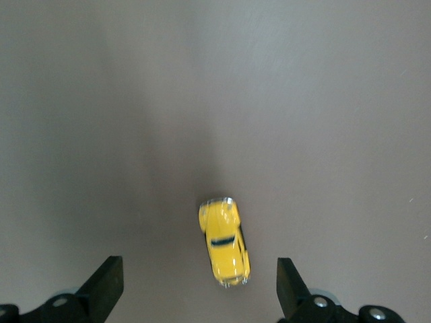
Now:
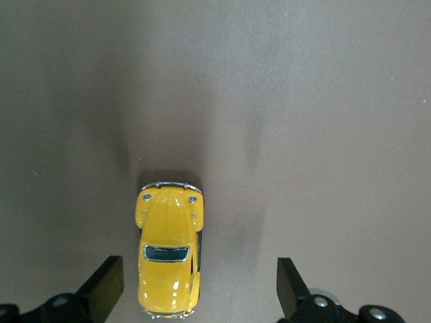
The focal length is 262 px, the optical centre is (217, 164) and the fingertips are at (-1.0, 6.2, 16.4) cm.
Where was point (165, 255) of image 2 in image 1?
[223, 244]
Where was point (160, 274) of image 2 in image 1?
[223, 255]
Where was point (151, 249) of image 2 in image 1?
[214, 243]
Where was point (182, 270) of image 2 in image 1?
[234, 250]
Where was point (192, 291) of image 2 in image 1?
[244, 262]
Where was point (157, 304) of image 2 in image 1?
[226, 274]
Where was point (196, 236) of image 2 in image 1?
[238, 229]
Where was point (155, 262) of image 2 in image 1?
[218, 249]
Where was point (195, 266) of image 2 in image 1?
[242, 247]
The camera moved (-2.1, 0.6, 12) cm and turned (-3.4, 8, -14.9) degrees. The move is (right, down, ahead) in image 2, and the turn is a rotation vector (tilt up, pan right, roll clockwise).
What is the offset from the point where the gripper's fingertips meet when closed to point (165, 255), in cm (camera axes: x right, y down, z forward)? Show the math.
In image 1: (223, 244)
Lens distortion: small
Corrected for the turn = (223, 244) rotated by (3.4, -8, 14.9) degrees = (168, 222)
Parallax in y = 222 - 255 = -33 px
Pixels from centre = 222 - 164 = 58 px
Depth = (focal length * move down - pixels from centre * move ahead) / parallax = (262 * 0.6 - 58 * 12) / (-33) = (157.2 - 696) / (-33) = -538.8 / (-33) = 16.3 cm
Right of the camera = (x - centre x) * depth / focal length = (165 - 217) * 16.3 / 262 = -3.2 cm
Down from the camera = (y - centre y) * depth / focal length = (255 - 164) * 16.3 / 262 = 5.7 cm
Offset = (right, down, depth) - fingertips = (-3.2, 5.7, 16.3) - (-1.0, 6.2, 16.4) = (-2.2, -0.5, -0.1) cm
Between the fingers? maybe
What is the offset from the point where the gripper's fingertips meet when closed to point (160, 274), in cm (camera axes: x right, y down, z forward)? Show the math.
In image 1: (223, 255)
Lens distortion: small
Corrected for the turn = (223, 255) rotated by (3.4, -8, 14.9) degrees = (165, 233)
Parallax in y = 233 - 274 = -41 px
Pixels from centre = 233 - 164 = 69 px
Depth = (focal length * move down - pixels from centre * move ahead) / parallax = (262 * 0.6 - 69 * 12) / (-41) = (157.2 - 828) / (-41) = -670.8 / (-41) = 16.4 cm
Right of the camera = (x - centre x) * depth / focal length = (160 - 217) * 16.4 / 262 = -3.6 cm
Down from the camera = (y - centre y) * depth / focal length = (274 - 164) * 16.4 / 262 = 6.9 cm
Offset = (right, down, depth) - fingertips = (-3.6, 6.9, 16.4) - (-1.0, 6.2, 16.4) = (-2.6, 0.7, 0.0) cm
Between the fingers? maybe
